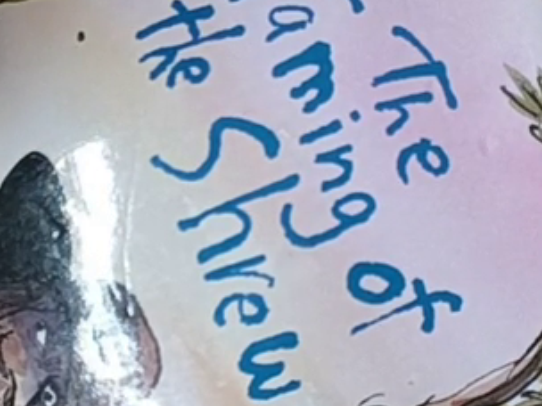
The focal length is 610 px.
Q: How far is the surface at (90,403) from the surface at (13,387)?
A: about 1.5 centimetres
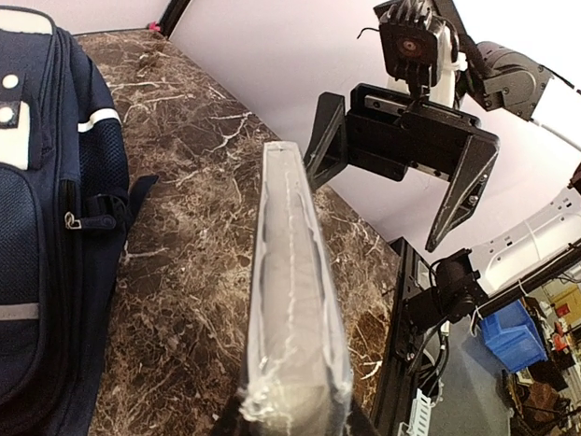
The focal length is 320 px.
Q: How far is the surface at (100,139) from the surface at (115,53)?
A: about 30.9 centimetres
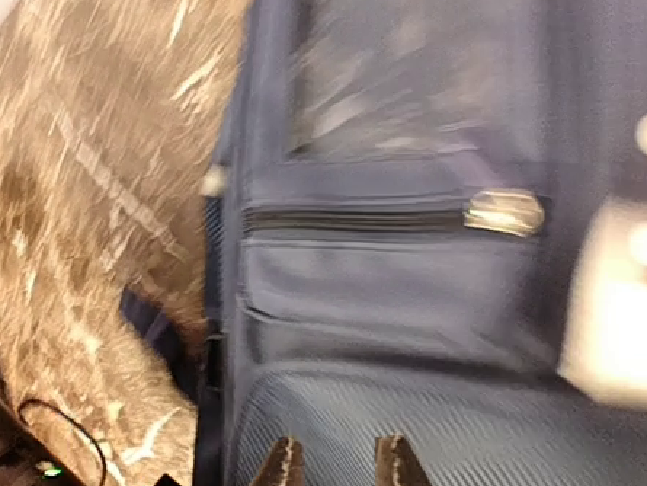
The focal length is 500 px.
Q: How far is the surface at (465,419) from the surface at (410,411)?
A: about 1.9 centimetres
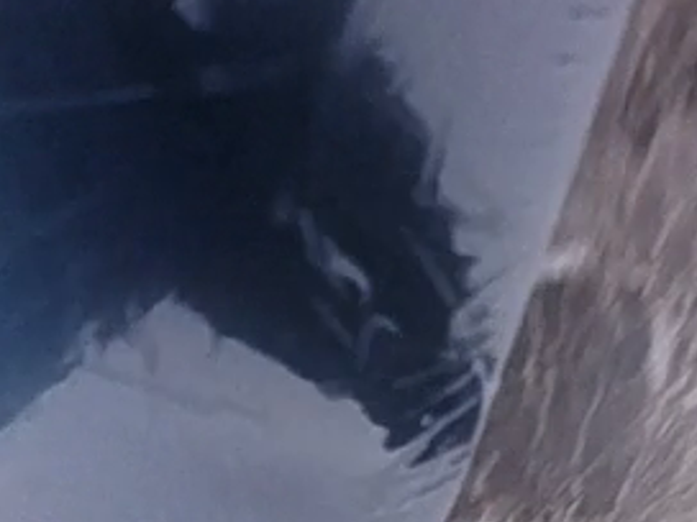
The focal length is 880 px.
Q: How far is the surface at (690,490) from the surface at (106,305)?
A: about 13.0 centimetres
